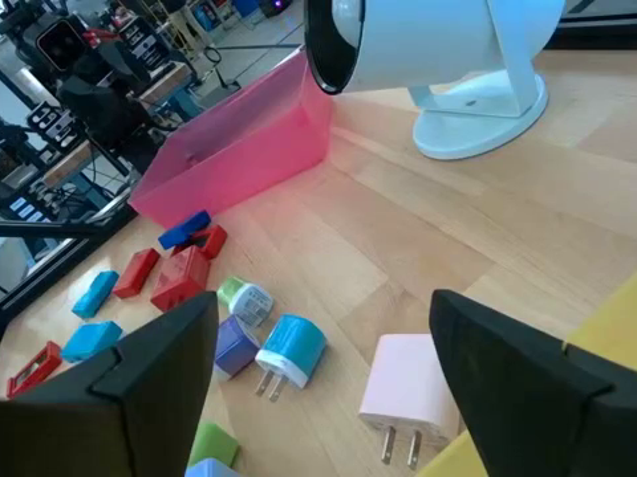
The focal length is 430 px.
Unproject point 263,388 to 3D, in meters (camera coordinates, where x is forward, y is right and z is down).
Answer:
(0.279, -0.036, 0.099)

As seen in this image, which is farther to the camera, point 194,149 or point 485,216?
point 194,149

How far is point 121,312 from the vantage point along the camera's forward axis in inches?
18.34

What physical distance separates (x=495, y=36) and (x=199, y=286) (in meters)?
0.31

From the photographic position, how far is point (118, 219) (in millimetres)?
675

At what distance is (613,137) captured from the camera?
27.3 centimetres

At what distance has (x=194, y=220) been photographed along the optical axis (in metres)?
0.48

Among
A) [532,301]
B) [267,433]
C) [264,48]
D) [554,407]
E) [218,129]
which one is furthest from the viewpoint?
[264,48]

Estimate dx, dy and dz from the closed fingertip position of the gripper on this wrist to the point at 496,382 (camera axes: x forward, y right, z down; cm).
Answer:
(-3.0, 2.9, 0.8)

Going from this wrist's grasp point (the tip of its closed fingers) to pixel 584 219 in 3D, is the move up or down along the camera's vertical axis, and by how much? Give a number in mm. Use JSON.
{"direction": "up", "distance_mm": 29}

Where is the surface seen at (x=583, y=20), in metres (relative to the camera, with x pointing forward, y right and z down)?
(0.359, 0.214, -0.177)

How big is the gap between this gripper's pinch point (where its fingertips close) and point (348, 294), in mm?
191

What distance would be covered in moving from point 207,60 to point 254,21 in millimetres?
674

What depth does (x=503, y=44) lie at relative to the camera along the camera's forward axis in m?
0.28

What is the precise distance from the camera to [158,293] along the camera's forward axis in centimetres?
39.1

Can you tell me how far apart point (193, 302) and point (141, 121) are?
0.62m

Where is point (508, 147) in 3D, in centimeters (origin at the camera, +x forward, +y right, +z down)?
(31.8, 13.7, -6.6)

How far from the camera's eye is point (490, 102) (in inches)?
13.67

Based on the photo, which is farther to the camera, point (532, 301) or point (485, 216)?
point (485, 216)

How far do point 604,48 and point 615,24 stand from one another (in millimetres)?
17

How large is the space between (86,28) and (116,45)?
0.04m

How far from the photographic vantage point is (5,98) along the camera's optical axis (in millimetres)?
2355

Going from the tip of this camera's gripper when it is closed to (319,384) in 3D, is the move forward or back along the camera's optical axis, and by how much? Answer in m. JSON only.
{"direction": "forward", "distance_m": 0.148}

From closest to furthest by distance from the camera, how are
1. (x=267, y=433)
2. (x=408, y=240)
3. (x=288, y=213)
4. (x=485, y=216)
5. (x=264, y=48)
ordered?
1. (x=267, y=433)
2. (x=485, y=216)
3. (x=408, y=240)
4. (x=288, y=213)
5. (x=264, y=48)

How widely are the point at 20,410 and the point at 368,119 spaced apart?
464 millimetres

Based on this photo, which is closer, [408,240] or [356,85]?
[356,85]

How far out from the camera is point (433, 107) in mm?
390
